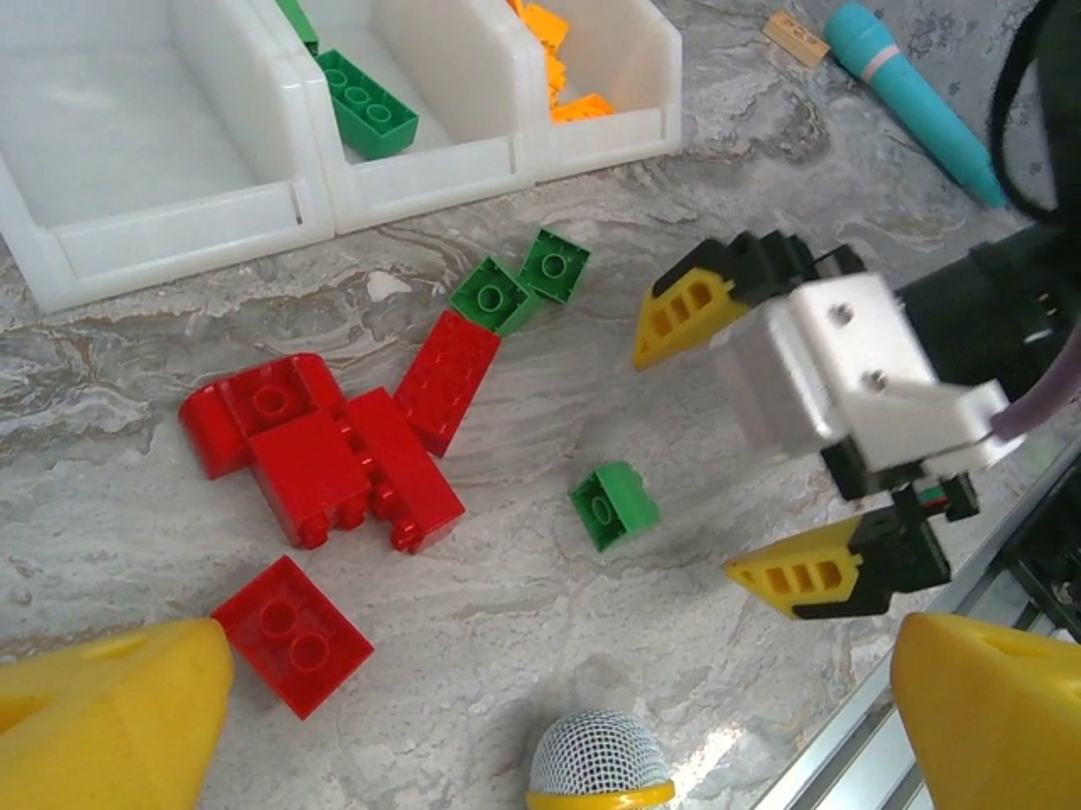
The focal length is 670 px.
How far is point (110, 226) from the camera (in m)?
0.255
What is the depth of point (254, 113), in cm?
30.3
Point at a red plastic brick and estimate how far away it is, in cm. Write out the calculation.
Location: (282, 625)
Edge pixels: (245, 585), (339, 685)
Apparent span = √((339 − 245)² + (685 − 585)²) = 137 px
Physical span ≈ 4.8 cm
Depth = focal length × physical span ÷ apparent span = 670 × 4.8 ÷ 137 = 23.5 cm
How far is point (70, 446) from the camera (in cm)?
25.3
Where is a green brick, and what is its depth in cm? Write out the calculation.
Location: (613, 505)
Edge pixels: (597, 470), (631, 534)
Apparent span = √((631 − 597)² + (534 − 470)²) = 72 px
Physical span ≈ 3.1 cm
Depth = focal length × physical span ÷ apparent span = 670 × 3.1 ÷ 72 = 28.8 cm
